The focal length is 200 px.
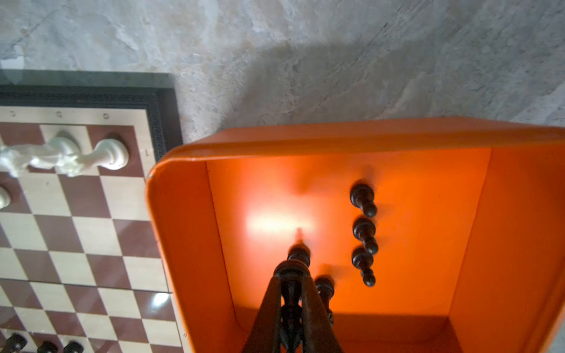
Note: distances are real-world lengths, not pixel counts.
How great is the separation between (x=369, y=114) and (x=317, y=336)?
10.9 centimetres

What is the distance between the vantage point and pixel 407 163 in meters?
0.127

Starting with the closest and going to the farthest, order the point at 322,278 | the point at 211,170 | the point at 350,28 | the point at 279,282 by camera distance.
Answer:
1. the point at 279,282
2. the point at 350,28
3. the point at 211,170
4. the point at 322,278

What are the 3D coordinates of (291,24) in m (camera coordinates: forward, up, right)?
(0.111, 0.078, 0.000)

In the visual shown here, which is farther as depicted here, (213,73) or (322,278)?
(322,278)

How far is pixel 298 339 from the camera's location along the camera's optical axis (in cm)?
7.7

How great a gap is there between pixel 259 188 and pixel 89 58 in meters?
0.130

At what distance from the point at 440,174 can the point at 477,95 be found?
0.047 meters

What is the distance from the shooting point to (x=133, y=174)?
13.1 cm

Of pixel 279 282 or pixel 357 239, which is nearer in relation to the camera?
pixel 279 282

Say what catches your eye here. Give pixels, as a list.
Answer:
- orange tray (336, 139)

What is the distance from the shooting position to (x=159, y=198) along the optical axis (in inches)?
3.51

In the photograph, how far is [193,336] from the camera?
0.369 feet

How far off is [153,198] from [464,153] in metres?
0.172

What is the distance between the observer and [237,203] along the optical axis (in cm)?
14.4

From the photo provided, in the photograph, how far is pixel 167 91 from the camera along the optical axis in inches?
4.76

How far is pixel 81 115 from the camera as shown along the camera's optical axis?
0.121m

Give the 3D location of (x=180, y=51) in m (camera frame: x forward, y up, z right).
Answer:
(0.119, 0.069, -0.066)
